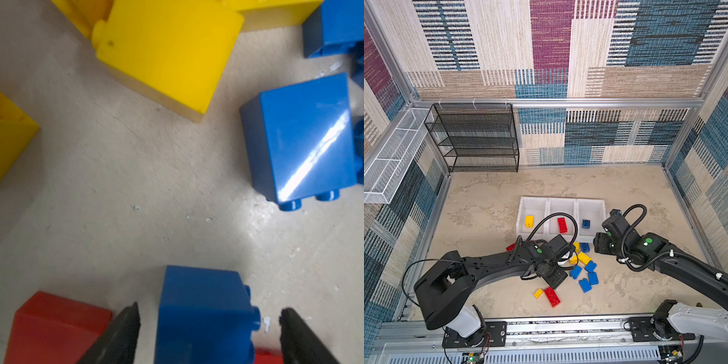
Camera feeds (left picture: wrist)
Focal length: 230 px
Prompt: Tell me how far into the scene the blue brick at (202, 322) sits, measured from the camera. (Unit: mm) Just the number.
Response: 88

